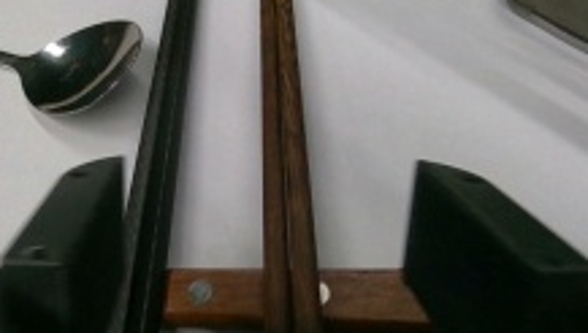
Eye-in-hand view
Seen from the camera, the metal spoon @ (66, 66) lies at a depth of 174 mm.
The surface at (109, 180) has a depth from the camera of 89 mm.
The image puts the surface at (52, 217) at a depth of 77 mm.
